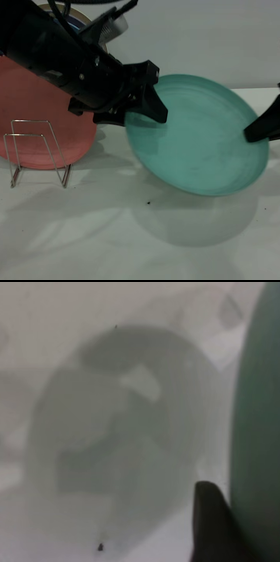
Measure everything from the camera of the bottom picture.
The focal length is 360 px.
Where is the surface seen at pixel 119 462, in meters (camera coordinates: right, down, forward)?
(-0.014, 0.027, 0.239)

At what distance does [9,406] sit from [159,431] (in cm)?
10.7

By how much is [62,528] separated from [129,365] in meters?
0.117

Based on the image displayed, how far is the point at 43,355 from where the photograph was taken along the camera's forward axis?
0.218m

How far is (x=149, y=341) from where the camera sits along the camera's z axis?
264mm

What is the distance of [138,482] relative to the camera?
246 mm

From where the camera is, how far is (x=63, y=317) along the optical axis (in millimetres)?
229

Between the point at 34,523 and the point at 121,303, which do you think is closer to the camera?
the point at 34,523

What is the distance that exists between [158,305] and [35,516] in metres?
0.175

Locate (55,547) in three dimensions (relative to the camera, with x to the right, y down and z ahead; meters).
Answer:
(-0.050, 0.073, 0.209)

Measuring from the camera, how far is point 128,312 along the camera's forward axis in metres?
0.257

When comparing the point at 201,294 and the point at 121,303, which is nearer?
the point at 121,303

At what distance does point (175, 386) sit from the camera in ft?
0.897

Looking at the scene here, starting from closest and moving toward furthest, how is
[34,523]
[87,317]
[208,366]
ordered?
[34,523]
[87,317]
[208,366]

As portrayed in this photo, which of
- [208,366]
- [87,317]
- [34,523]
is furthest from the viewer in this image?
[208,366]

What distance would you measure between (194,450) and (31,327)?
14.6 cm

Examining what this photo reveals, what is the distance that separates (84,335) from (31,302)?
1.47 inches

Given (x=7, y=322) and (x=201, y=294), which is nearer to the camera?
(x=7, y=322)

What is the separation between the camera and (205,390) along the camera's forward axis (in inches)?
11.46

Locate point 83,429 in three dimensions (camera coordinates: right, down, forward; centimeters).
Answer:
(-3.6, 0.5, 22.7)

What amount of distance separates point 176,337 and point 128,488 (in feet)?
0.402

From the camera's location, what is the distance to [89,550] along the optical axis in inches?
8.66

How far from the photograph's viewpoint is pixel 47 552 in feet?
0.674
